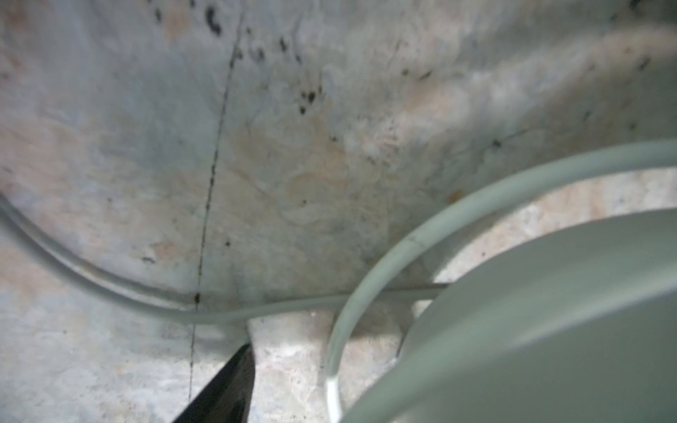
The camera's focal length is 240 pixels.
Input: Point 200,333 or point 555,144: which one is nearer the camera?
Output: point 555,144
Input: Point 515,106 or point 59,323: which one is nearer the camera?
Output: point 515,106
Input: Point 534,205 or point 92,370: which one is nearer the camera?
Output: point 534,205
